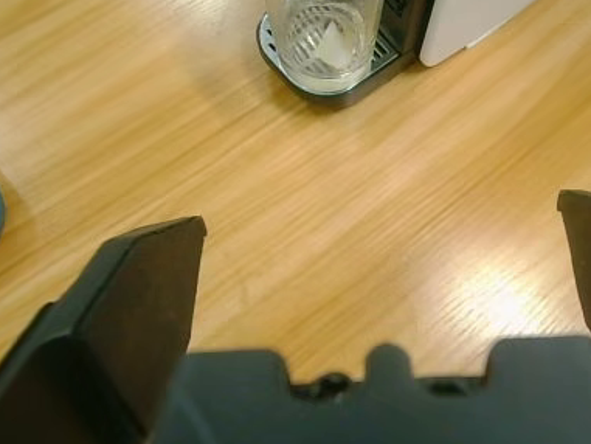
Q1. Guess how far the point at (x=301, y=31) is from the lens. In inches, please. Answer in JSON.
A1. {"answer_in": 10.5}

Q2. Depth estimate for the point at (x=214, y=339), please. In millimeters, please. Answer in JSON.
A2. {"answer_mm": 290}

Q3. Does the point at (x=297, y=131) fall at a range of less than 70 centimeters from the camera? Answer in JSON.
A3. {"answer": true}

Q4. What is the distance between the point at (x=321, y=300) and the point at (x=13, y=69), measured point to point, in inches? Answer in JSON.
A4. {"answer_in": 10.4}

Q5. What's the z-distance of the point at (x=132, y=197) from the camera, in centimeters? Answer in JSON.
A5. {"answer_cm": 32.2}

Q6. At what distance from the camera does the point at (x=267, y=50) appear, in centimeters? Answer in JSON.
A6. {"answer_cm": 32.6}

